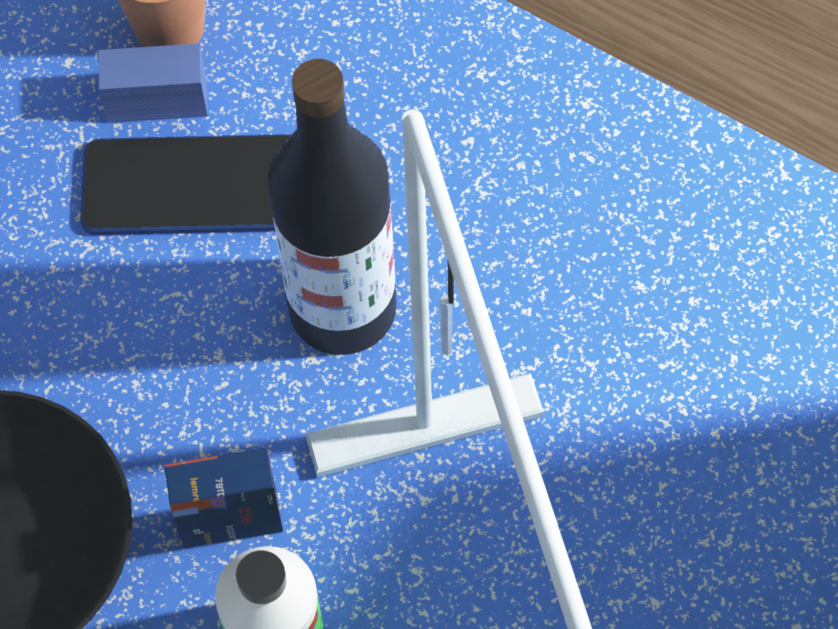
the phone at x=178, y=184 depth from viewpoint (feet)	5.3
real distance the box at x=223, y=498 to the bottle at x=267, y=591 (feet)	0.3
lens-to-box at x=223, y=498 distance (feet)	4.7
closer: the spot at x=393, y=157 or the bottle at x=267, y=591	bottle at x=267, y=591
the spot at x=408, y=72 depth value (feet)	5.4
